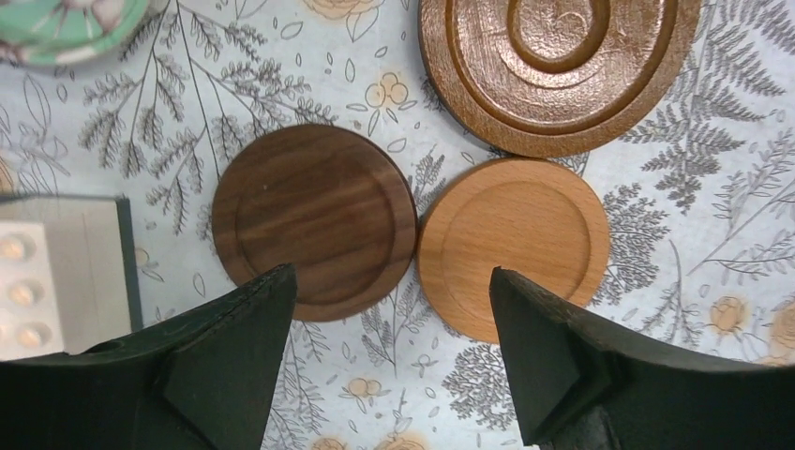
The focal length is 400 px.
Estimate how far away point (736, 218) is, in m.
0.19
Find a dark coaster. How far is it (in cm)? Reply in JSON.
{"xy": [314, 220], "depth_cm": 17.7}
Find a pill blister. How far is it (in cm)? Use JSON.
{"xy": [39, 275], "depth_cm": 13.3}
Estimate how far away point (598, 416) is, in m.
0.07
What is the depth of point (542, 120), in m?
0.17
